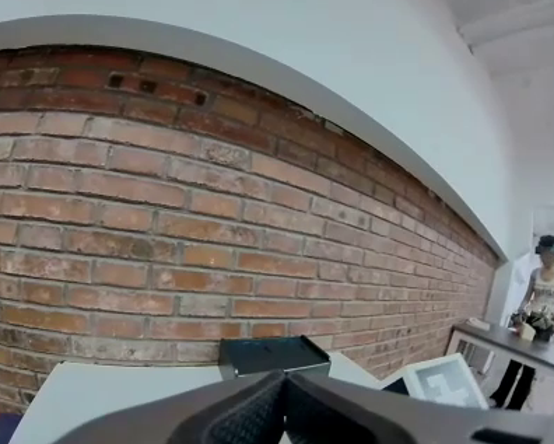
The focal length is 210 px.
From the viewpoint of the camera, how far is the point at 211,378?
39.6 cm

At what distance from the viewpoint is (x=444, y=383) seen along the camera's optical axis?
110mm

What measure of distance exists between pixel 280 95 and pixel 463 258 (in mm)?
1460

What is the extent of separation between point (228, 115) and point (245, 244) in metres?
0.311

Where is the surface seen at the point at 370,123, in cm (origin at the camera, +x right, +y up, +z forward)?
(23.9, 26.5, 52.5)

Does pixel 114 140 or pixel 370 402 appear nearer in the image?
pixel 370 402

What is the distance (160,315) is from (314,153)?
569 millimetres

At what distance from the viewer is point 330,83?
44.2 centimetres

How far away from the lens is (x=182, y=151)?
44.8cm

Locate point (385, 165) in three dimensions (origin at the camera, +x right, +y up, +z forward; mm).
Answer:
(388, 215, 727)

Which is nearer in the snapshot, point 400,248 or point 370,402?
point 370,402

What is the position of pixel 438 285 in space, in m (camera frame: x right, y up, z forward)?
(0.894, -0.310, 0.951)

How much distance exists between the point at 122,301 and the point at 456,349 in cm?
197.2

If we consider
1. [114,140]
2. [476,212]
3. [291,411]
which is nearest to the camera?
[291,411]

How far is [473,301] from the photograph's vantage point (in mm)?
1329

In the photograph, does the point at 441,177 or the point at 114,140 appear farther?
the point at 441,177

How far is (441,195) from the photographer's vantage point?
81.1 cm

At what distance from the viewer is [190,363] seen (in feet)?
1.390

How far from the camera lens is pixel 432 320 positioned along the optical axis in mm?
952

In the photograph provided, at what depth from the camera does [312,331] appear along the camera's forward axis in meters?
0.580

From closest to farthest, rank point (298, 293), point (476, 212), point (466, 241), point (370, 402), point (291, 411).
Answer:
point (370, 402) < point (291, 411) < point (298, 293) < point (476, 212) < point (466, 241)

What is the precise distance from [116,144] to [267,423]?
1.738 ft

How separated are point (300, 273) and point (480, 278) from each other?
1936 millimetres
